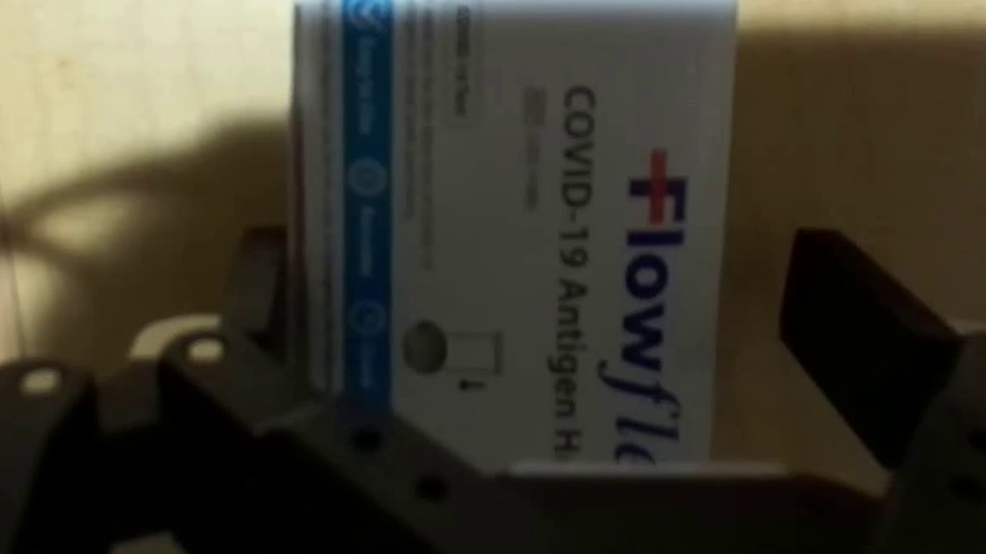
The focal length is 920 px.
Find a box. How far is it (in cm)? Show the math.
Location: (513, 65)
Edges: (294, 206), (722, 206)
Size in the image = 722 - 294 = 428 px
Real size: about 7.5 cm
Depth = focal length * real size / size in the image = 920 * 7.5 / 428 = 16.1 cm
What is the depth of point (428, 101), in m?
0.16
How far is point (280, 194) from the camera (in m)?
0.17
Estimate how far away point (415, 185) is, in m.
0.16
